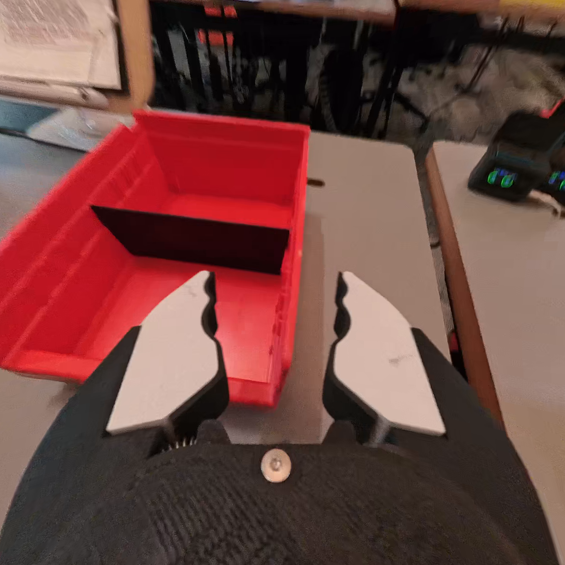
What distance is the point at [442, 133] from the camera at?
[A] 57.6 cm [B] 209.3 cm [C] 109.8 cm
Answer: B
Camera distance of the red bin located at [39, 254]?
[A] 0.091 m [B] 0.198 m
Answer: B
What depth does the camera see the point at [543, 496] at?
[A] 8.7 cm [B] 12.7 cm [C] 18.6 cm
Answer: C
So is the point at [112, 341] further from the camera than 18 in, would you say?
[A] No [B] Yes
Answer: A
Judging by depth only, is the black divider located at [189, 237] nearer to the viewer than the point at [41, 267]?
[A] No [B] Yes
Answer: A
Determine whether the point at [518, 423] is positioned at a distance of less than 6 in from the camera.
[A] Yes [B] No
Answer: B
